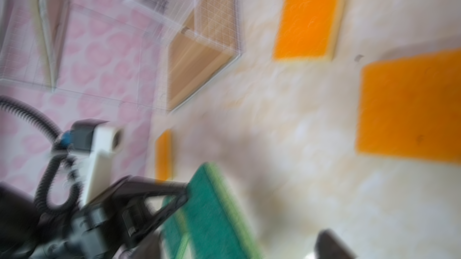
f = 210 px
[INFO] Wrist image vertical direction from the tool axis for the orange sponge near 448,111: up
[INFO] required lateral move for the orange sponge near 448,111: right
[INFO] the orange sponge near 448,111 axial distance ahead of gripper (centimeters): 5.5
